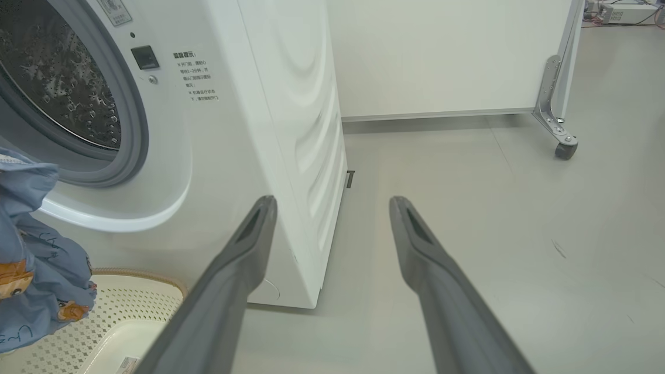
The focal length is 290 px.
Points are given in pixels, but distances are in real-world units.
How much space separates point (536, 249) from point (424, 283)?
644 mm

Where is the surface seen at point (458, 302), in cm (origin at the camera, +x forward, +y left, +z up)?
(6.9, -3.0, -2.8)

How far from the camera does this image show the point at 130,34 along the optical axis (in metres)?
0.267

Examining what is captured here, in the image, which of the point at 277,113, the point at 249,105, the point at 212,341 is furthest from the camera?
the point at 277,113

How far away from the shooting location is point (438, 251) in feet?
0.284

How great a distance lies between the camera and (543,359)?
1.389 ft

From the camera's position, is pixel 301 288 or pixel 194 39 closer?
pixel 194 39

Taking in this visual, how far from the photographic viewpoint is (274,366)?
466 millimetres

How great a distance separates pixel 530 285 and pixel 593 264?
0.449 ft

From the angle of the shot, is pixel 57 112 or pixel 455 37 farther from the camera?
pixel 455 37

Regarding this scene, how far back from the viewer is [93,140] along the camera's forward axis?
476 mm

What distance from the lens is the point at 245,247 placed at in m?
0.082

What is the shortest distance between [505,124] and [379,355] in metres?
0.896

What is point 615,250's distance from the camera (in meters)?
0.555

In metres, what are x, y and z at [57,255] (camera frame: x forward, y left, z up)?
(0.328, 0.342, -0.084)

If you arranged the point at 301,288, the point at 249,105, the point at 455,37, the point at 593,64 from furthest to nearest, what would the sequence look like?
the point at 593,64, the point at 455,37, the point at 301,288, the point at 249,105

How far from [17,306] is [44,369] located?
26.7 centimetres

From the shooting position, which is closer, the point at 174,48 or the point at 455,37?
the point at 174,48

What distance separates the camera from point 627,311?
45.9 centimetres

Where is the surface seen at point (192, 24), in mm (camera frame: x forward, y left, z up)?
(240, 118, 136)

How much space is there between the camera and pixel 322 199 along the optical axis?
0.575m

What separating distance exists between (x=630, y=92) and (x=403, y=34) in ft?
3.051

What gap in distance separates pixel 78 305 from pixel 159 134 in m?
0.249
